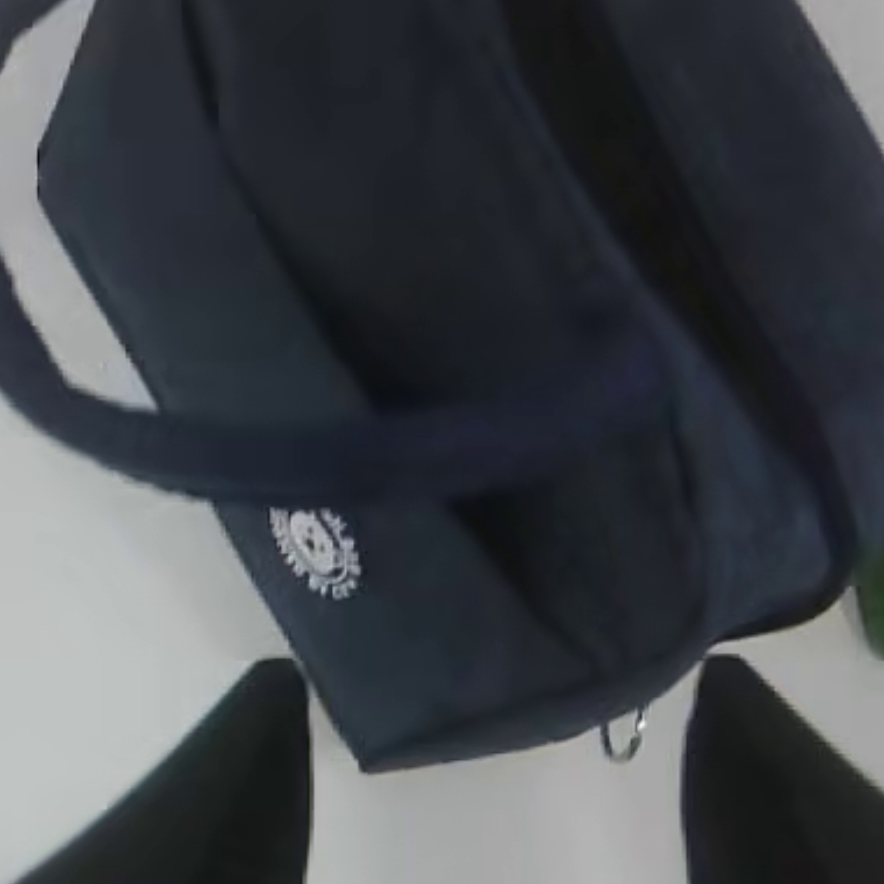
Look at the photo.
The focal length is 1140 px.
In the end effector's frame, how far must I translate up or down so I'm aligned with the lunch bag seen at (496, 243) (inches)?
Up: 1.3 inches
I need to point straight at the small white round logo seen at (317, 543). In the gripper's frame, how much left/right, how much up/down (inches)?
Left: 1.9 inches / down: 2.4 inches
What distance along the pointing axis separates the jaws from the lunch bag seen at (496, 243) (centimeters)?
11.7 centimeters
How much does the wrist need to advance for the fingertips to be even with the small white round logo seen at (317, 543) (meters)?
0.176 meters
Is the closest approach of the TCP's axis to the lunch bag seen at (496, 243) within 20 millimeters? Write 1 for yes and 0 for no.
0
